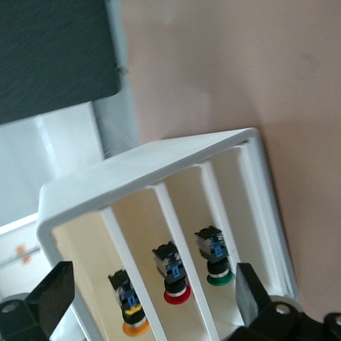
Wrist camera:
Tell me the distance between the camera and the tiny orange-capped button at pixel x=131, y=304. Report lengths in centimetres. A rough figure will do. Answer in JSON.

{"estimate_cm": 32}

So how far away from us is the point at x=305, y=35 in this picture? Report lengths in centimetres. A rough figure will do. Answer in JSON.

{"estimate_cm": 27}

Is the point at x=171, y=45 in excess of 40 centimeters from the lens? Answer in JSON.

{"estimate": true}

What's the z-distance of the point at x=264, y=244 from the camera? Report lengths in centimetres. A rough figure will do. Answer in JSON.

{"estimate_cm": 41}

how far is it the tiny orange-capped button at pixel x=131, y=304 to the point at x=312, y=162
Report lengths in centimetres. A rough figure will do. Answer in JSON.

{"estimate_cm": 27}

